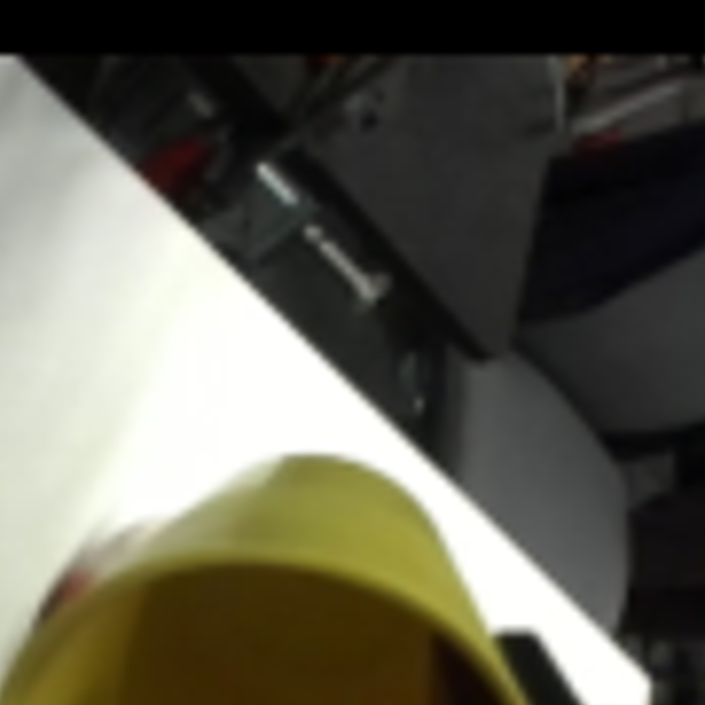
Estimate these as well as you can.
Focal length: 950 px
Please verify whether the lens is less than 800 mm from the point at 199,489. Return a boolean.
true
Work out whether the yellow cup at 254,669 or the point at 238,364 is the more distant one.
I think the point at 238,364.
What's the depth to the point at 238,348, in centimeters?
Around 45.3 cm.
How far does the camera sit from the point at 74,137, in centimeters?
Approximately 41.6 cm.
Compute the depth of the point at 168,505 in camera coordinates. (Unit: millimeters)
About 391 mm.
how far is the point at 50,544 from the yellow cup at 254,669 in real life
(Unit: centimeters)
Estimated: 18.3 cm.
